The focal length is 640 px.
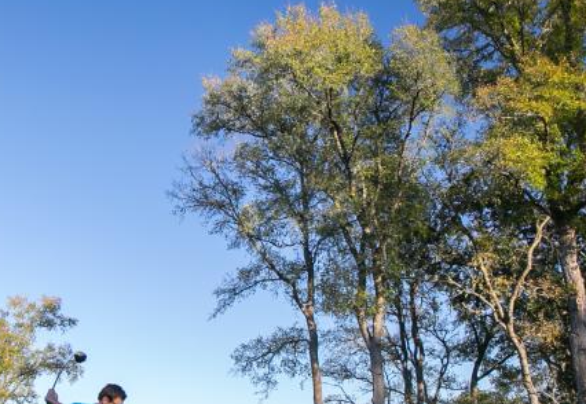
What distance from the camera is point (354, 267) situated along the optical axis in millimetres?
22038

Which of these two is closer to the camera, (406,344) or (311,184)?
(311,184)

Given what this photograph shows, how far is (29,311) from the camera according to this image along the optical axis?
1208 inches

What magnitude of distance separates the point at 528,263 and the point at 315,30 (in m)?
9.72

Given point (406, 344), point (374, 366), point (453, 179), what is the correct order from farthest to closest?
1. point (406, 344)
2. point (453, 179)
3. point (374, 366)

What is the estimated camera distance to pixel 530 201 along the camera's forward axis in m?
21.0

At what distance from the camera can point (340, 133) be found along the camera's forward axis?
22392 millimetres

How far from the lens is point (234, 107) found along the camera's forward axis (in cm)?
2319

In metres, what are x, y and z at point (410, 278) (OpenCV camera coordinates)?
(4.23, 2.97, 24.78)

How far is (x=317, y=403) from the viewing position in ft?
67.1

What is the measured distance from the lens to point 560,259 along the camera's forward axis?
63.4ft

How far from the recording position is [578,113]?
18930mm

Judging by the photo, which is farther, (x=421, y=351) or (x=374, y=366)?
(x=421, y=351)

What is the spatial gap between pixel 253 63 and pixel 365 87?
376 centimetres

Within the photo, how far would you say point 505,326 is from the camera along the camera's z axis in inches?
815

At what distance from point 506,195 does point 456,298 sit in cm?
464

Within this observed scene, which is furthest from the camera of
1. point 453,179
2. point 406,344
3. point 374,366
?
point 406,344

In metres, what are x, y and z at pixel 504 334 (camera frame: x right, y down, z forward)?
(7.80, 5.17, 25.42)

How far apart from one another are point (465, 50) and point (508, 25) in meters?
2.07

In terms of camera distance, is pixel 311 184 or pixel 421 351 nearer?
pixel 311 184

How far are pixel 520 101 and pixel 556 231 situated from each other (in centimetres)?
415

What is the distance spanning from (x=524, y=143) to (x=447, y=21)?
5.85 metres

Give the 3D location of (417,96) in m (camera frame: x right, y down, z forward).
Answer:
(3.82, -3.25, 22.25)
